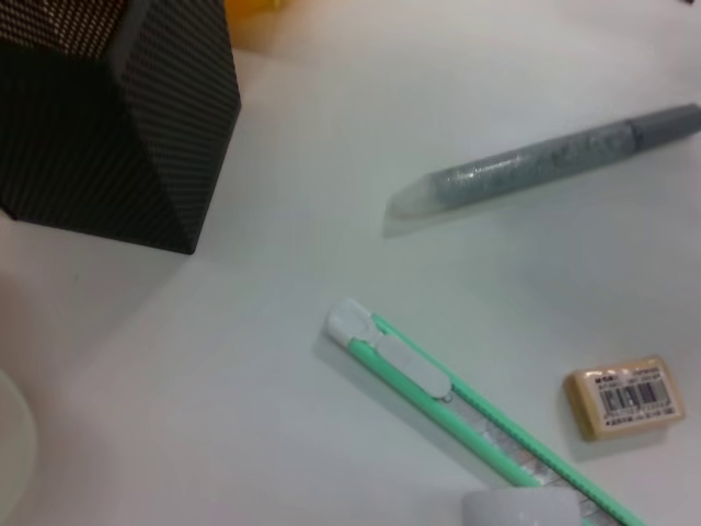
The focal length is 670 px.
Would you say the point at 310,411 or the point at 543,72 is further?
the point at 543,72

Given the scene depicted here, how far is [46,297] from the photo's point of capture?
240 mm

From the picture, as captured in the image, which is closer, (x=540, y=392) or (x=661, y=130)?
(x=540, y=392)

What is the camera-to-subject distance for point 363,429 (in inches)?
8.90

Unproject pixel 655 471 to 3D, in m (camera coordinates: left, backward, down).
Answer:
(-0.104, -0.224, 0.069)

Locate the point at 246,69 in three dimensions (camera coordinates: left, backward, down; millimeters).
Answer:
(40, -282, -83)

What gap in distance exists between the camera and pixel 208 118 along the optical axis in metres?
0.23

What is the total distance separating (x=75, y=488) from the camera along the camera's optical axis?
21.6cm

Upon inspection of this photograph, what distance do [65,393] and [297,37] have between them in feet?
0.56

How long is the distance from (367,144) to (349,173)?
1.6 cm

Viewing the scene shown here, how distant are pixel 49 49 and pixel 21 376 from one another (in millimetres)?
125

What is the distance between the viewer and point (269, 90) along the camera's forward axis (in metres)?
0.28

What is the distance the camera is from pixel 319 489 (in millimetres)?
218

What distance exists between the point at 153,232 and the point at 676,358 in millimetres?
190

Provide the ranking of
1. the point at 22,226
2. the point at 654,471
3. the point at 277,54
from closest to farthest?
the point at 654,471 → the point at 22,226 → the point at 277,54

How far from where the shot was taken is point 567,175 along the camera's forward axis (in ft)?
0.87

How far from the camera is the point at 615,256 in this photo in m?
0.25

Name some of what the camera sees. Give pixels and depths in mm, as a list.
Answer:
- knife (482, 421): 226 mm
